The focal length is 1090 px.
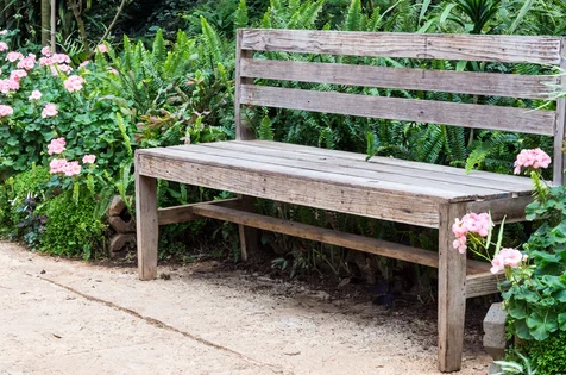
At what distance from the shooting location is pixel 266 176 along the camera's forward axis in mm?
4399

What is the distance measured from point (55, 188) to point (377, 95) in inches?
73.0

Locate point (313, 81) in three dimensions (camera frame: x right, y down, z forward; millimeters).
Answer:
(138, -484, 5000)

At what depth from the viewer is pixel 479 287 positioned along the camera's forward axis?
149 inches

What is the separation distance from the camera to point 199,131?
5594 millimetres

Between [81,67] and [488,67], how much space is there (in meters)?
2.99

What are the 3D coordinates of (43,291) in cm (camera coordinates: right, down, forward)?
(-108, 47, 492)

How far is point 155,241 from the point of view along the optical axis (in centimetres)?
514

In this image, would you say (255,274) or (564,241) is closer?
(564,241)

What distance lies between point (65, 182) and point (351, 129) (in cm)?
153

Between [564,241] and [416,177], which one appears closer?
[564,241]

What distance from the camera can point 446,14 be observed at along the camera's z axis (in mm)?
4585

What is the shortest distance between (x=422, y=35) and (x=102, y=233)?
2.03 m

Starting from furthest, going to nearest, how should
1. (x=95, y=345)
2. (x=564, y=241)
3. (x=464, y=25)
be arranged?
1. (x=464, y=25)
2. (x=95, y=345)
3. (x=564, y=241)

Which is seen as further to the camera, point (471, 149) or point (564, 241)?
point (471, 149)

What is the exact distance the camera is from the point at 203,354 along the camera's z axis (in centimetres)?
396

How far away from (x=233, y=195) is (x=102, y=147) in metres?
0.77

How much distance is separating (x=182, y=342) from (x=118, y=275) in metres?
1.20

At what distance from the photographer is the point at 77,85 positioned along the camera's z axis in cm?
606

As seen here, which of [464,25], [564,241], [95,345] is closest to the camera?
[564,241]

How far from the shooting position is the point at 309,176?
13.9 feet

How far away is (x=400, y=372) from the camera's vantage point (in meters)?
3.77

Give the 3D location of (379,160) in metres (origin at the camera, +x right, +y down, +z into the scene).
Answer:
(0.41, -0.12, 4.67)
